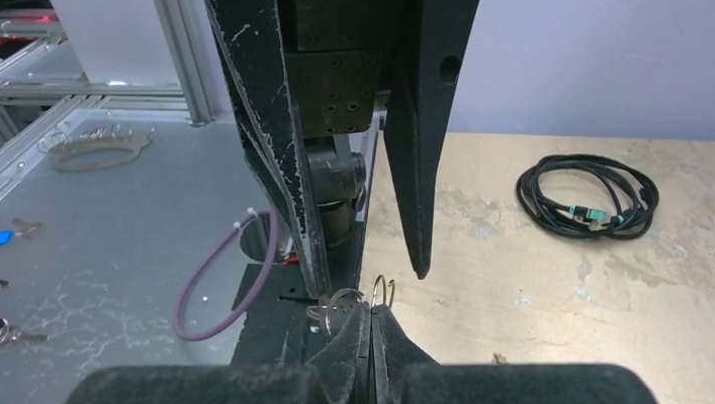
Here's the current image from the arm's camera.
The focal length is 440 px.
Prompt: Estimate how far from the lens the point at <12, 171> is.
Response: 67.9 cm

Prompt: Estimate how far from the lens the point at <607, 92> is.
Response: 67.6 cm

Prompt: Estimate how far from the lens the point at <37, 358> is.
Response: 43.7 cm

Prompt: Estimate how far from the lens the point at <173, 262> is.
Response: 52.5 cm

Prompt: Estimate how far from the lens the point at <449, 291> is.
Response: 48.0 cm

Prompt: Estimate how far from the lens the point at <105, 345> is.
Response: 44.4 cm

